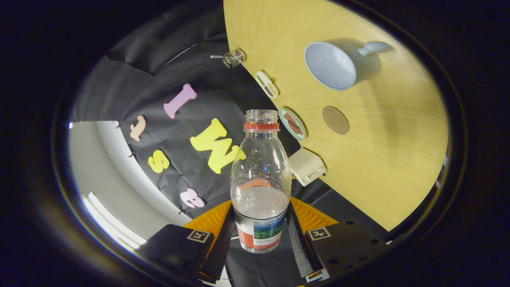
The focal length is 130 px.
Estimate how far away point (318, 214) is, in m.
0.09
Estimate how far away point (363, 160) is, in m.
0.34
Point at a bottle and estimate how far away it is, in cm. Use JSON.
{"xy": [261, 179], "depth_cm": 9.9}
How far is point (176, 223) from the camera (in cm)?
152.7
